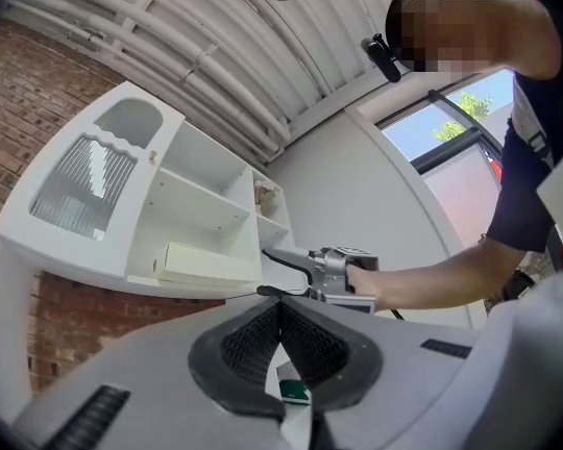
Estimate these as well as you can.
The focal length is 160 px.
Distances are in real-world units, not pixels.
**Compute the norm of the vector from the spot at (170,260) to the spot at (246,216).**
roughly 45.0 centimetres

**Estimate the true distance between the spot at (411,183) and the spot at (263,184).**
roughly 98.3 centimetres

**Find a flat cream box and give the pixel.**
(206,263)

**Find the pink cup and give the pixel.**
no pink cup in this image

